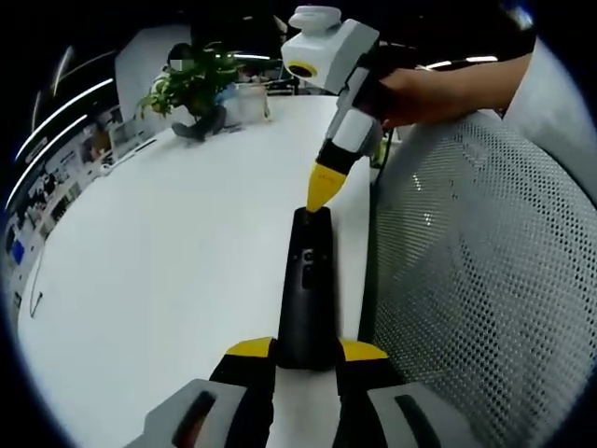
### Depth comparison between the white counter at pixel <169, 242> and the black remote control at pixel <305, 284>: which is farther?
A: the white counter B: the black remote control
A

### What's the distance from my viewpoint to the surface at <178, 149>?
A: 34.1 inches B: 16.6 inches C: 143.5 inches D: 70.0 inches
B

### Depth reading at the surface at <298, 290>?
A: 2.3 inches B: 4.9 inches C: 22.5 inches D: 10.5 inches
B

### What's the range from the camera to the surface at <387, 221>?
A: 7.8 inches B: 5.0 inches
A

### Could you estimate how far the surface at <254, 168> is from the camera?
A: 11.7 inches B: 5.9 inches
A

